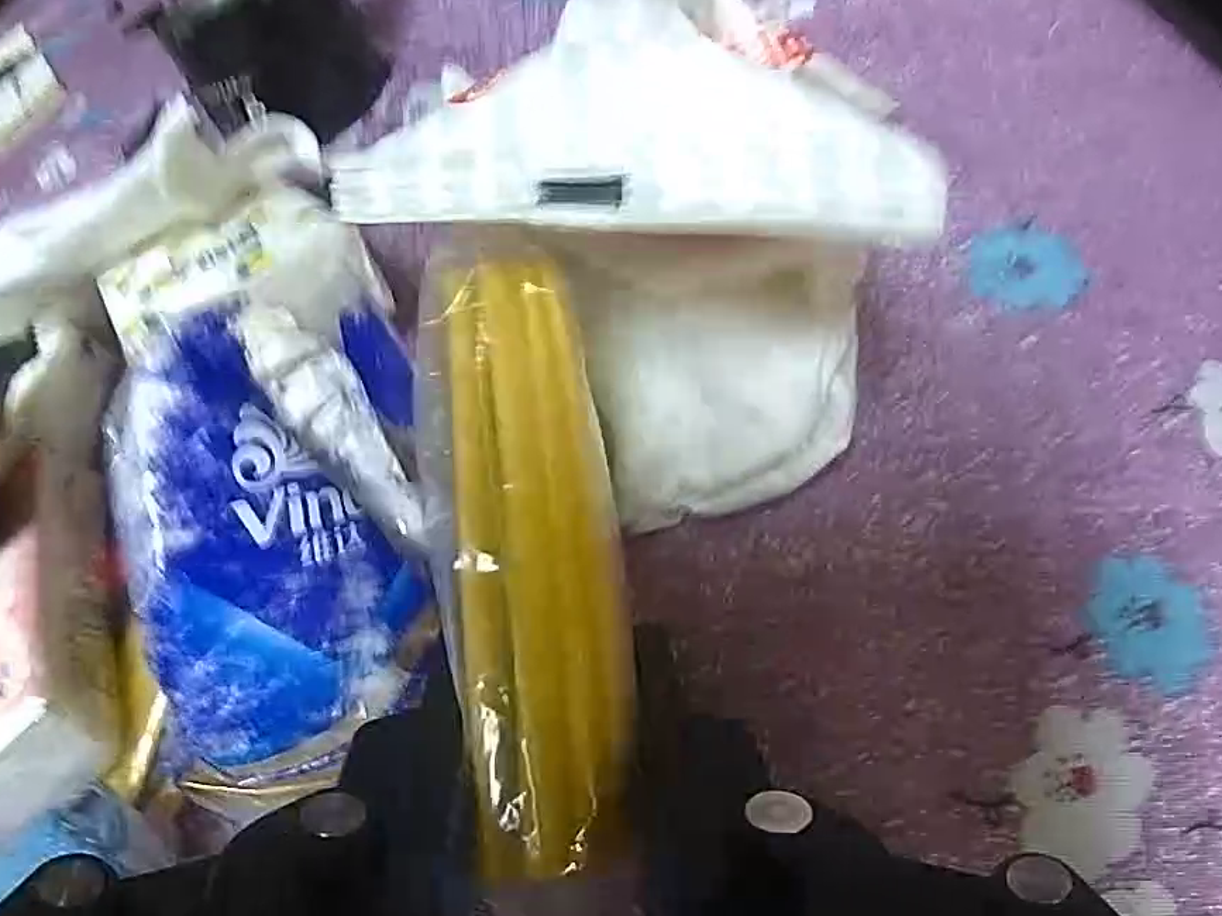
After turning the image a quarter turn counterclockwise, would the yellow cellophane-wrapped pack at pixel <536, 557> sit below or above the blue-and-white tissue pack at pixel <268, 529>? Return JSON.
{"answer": "above"}
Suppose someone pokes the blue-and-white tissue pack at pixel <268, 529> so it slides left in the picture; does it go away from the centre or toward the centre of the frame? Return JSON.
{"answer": "away from the centre"}
